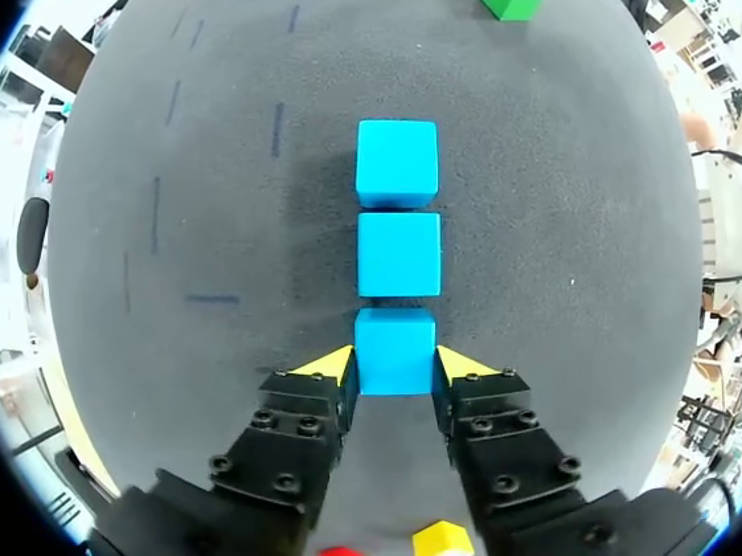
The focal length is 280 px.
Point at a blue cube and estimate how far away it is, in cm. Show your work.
Position in the image: (397, 151)
Edges: (357, 164), (437, 164)
Apparent size = 437 - 357 = 80 px
Physical size: about 2.9 cm
Depth = focal length * physical size / apparent size = 280 * 2.9 / 80 = 10.2 cm
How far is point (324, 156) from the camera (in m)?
0.127
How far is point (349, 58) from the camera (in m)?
0.131
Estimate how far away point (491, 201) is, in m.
0.131
